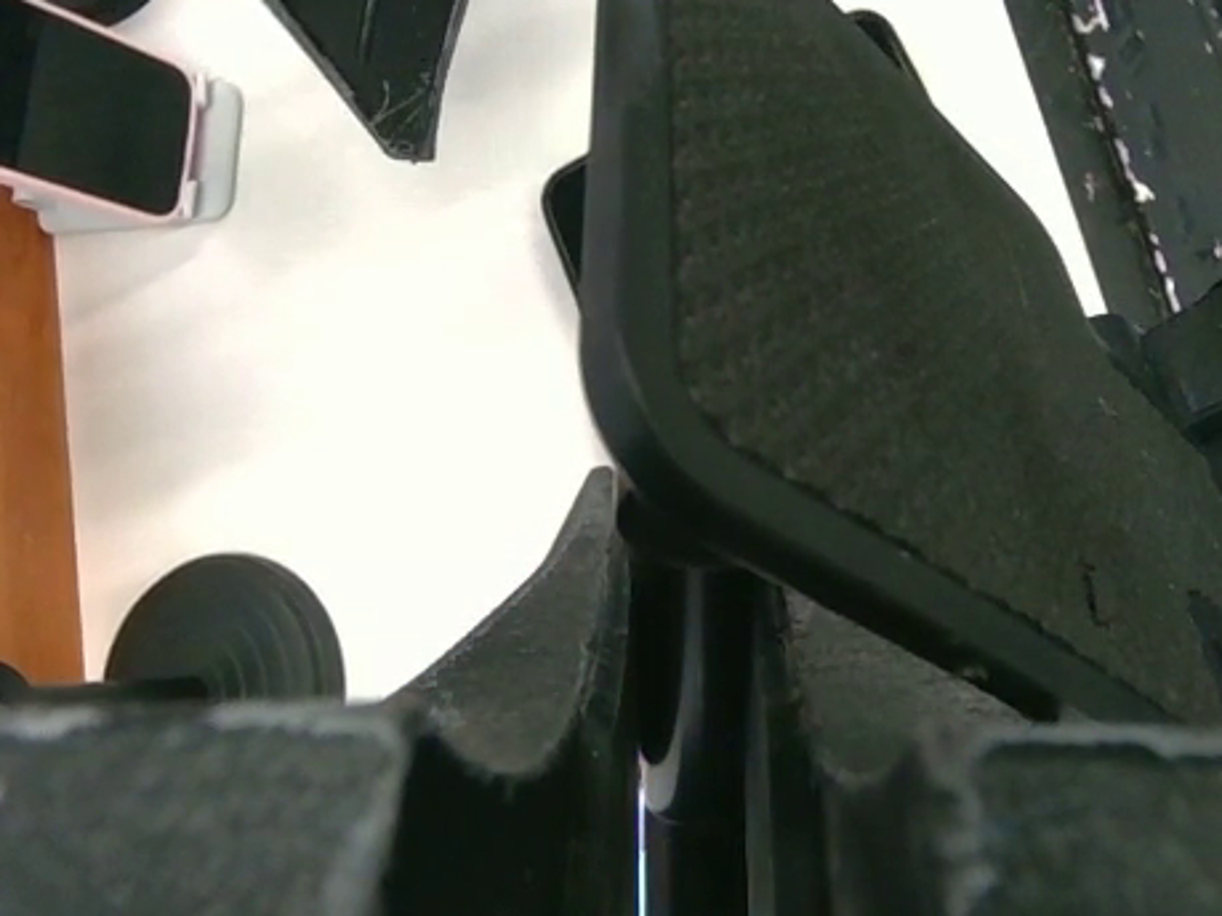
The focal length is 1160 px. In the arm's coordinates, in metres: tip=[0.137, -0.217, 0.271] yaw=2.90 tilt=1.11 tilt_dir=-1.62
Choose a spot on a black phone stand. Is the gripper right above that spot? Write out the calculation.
Black phone stand: pixel (823, 320)
Going straight down, the gripper lands at: (981, 542)
Gap right in the image ≈ 0.035 m (measured parallel to the ground, though from here the point appears left of the landing spot)
Gap up in the image ≈ 0.007 m
Image right, in the arm's axes = (cos(yaw), sin(yaw)) = (cos(2.90), sin(2.90)) = (-0.971, 0.239)
Image up, in the arm's axes = (-sin(yaw), cos(yaw)) = (-0.239, -0.971)
Move = gap right × image right + gap up × image up = 0.035 × (-0.971, 0.239) + 0.007 × (-0.239, -0.971) = (-0.036, 0.002) m
Target = tip + move = (0.137, -0.217) + (-0.036, 0.002) = (0.101, -0.215) m
Distance to move = √((-0.036)² + 0.002²) = 0.036 m
Lined up (within 0.02 m)? 0.036 ≥ 0.02, so no
